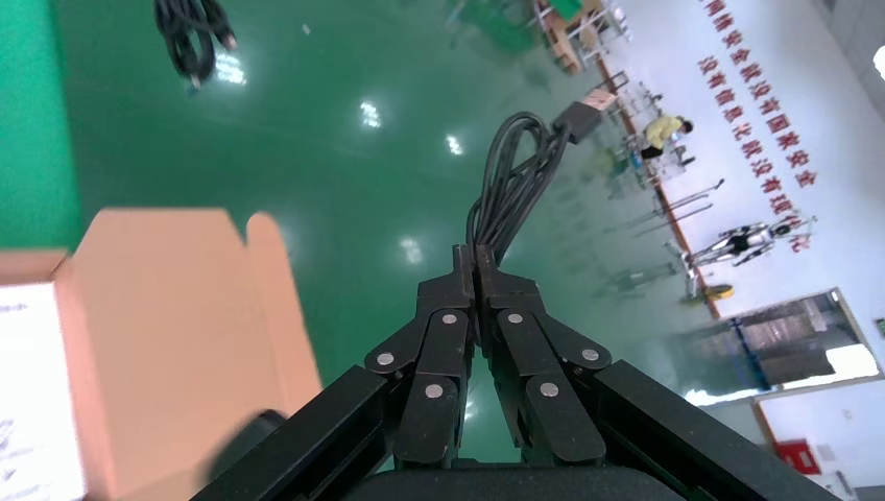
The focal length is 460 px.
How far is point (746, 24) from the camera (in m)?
4.005
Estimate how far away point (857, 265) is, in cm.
375.1
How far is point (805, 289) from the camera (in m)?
3.907
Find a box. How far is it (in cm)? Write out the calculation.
Pixel: (189, 354)
Opposite edges: (120, 209), (218, 450)
Apparent size = sqrt((218 - 120)^2 + (450 - 209)^2) = 260 px
True size ≈ 26.4 cm
Depth = focal length * true size / apparent size = 460 * 26.4 / 260 = 46.7 cm
